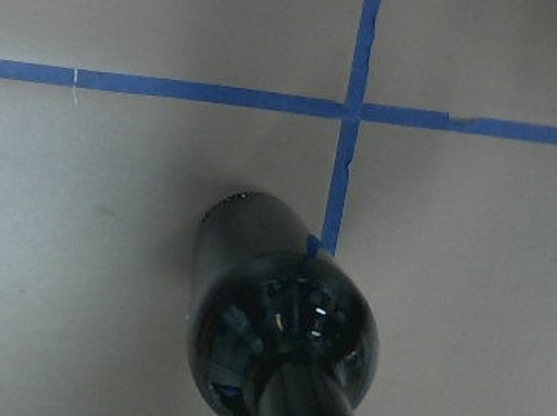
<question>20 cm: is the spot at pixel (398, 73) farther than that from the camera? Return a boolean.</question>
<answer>true</answer>
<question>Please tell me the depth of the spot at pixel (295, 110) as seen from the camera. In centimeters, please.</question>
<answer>~40.2 cm</answer>
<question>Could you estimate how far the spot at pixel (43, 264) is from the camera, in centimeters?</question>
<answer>~40.3 cm</answer>
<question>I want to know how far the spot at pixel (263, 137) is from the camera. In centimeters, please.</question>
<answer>~40.4 cm</answer>
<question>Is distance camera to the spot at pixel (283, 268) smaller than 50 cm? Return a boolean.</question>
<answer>true</answer>
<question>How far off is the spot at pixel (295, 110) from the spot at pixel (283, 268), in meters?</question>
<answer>~0.159 m</answer>
